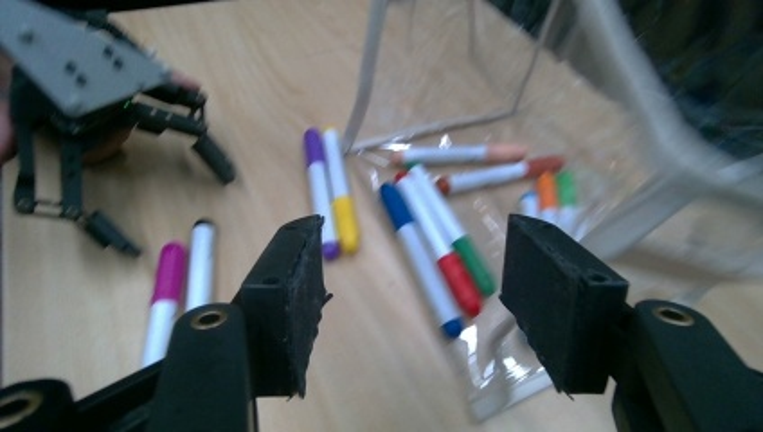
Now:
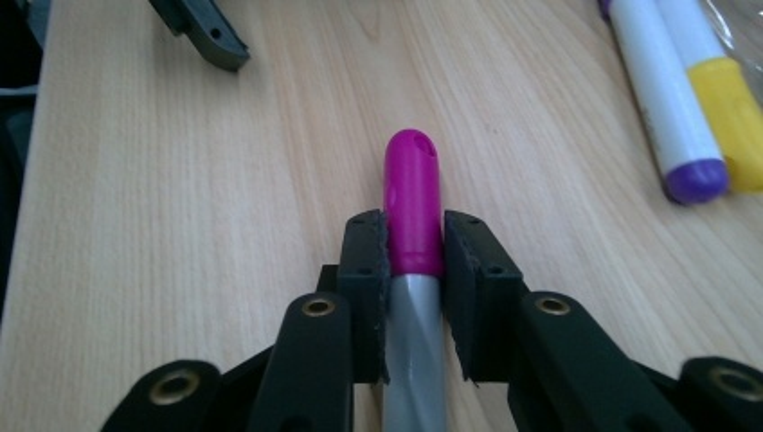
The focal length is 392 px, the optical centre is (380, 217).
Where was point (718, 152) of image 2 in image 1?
[335, 237]
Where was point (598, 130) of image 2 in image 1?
hidden
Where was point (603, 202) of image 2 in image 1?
hidden
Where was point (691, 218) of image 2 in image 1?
[332, 265]
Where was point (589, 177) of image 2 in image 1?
hidden
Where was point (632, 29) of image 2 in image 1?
[312, 183]
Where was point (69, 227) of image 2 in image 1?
[31, 315]
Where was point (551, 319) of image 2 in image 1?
on the gripper
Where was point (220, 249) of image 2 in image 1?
[113, 312]
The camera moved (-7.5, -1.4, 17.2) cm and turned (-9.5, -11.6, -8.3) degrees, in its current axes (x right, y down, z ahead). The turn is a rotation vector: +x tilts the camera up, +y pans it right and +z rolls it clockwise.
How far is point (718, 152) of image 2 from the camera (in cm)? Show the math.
Same point in image 1: (335, 237)
Lens distortion: small
With the camera's turn undone = (335, 237) rotated by (9.5, 11.6, 8.3) degrees = (417, 171)
Shift in x = 417 - 718 = -301 px
Pixels from centre = 417 - 380 = 37 px
Depth = (focal length × move right - pixels from centre × move ahead) / shift = (392 × (-7.5) - 37 × 17.2) / (-301) = (-2940 - 636.4) / (-301) = -3576.4 / (-301) = 11.9 cm
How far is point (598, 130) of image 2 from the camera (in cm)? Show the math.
Same point in image 1: hidden, so can't triangulate
Depth ≈ 13.7 cm
